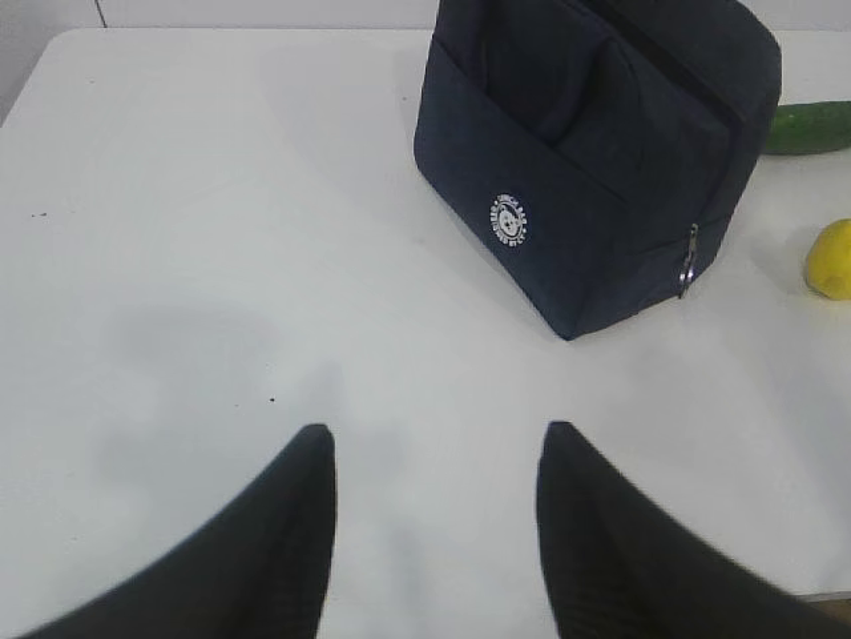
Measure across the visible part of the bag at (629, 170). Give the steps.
Actual size ≈ 24.1 cm
Endpoints: (419, 170), (751, 170)
Size in pixels = 751 - 419 = 332 px
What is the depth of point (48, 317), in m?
0.427
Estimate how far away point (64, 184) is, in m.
0.505
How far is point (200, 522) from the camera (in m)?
0.350
